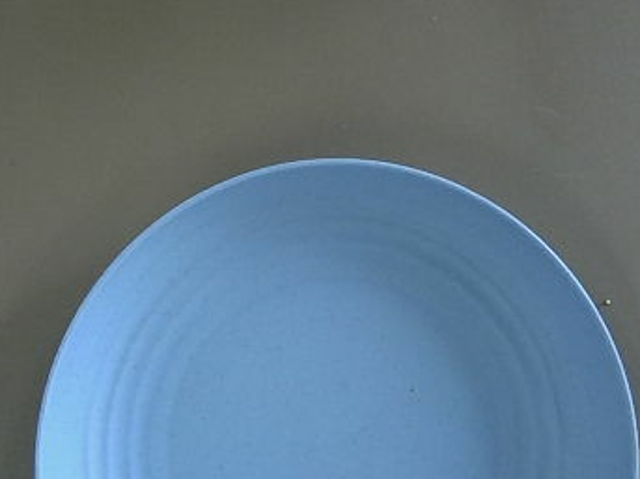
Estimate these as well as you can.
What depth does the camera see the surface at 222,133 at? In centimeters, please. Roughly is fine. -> 36 cm
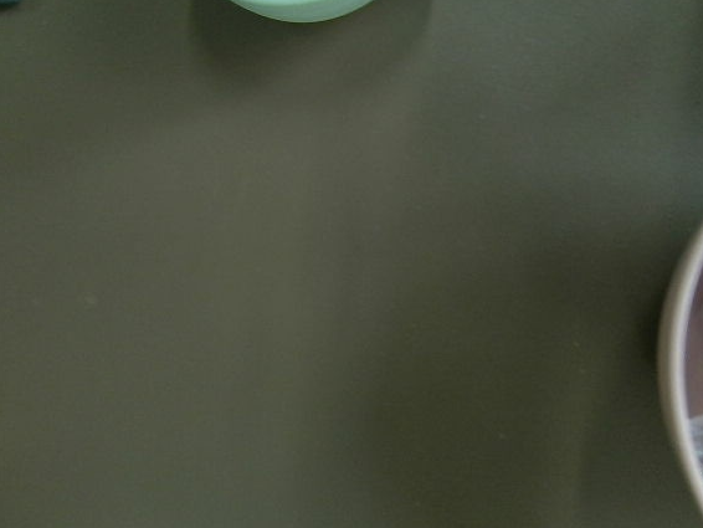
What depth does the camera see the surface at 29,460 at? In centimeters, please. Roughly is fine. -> 33 cm
